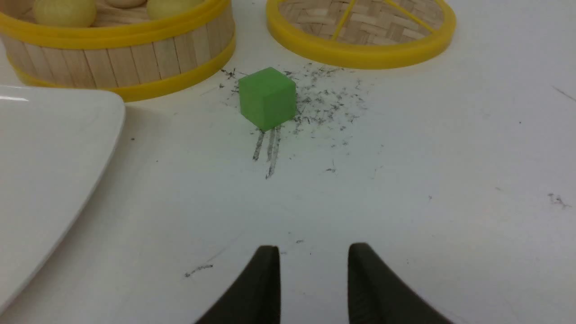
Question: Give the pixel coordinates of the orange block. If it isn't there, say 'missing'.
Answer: missing

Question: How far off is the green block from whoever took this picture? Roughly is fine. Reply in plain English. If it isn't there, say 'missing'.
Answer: The estimated depth of the green block from the camera is 32 centimetres.

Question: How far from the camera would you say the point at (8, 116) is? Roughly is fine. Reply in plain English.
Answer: The depth of the point at (8, 116) is 34 centimetres.

